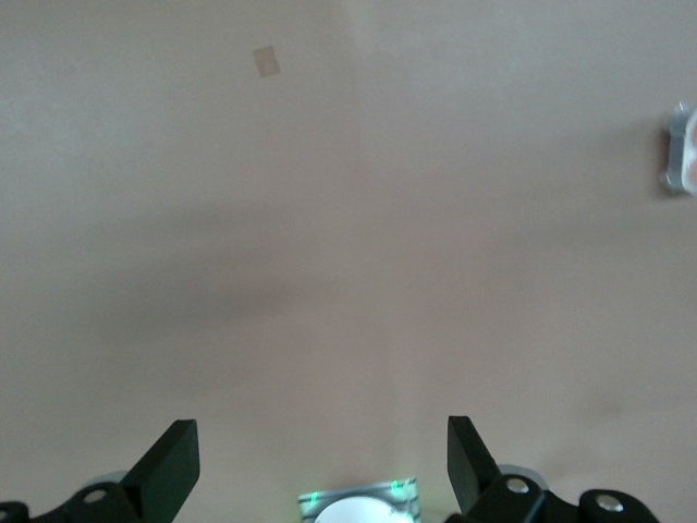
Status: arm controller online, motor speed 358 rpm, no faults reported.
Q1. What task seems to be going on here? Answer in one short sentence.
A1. The open gripper may be about to pick something up, but the exact task isn't clear from the photo.

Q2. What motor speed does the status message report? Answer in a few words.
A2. 358 rpm

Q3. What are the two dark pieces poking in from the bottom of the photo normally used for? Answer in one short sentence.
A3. They are gripper fingers, normally used for grasping and holding objects.

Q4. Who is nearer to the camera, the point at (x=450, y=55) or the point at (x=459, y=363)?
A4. the point at (x=450, y=55)

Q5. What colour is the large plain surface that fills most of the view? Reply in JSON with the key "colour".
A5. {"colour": "beige-grey"}

